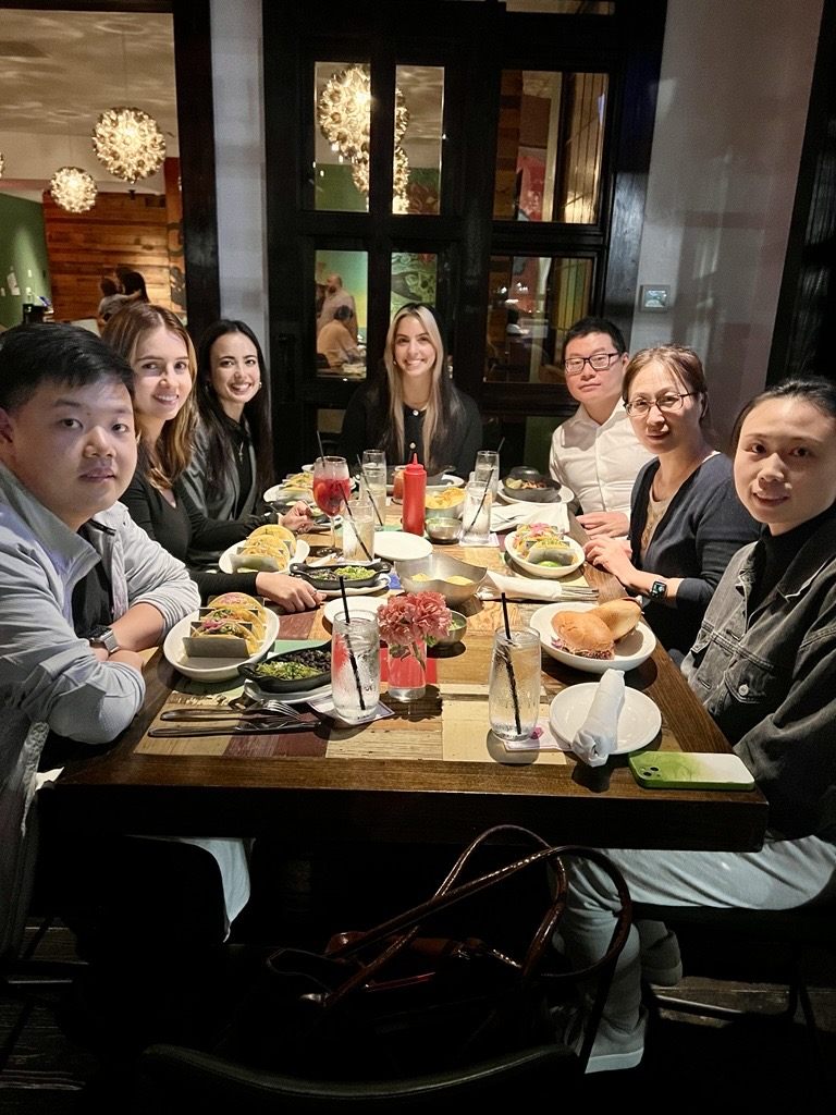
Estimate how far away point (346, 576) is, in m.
1.85
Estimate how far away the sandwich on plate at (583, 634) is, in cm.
145.7
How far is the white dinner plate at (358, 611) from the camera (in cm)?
166.7
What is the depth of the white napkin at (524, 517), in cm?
252.1
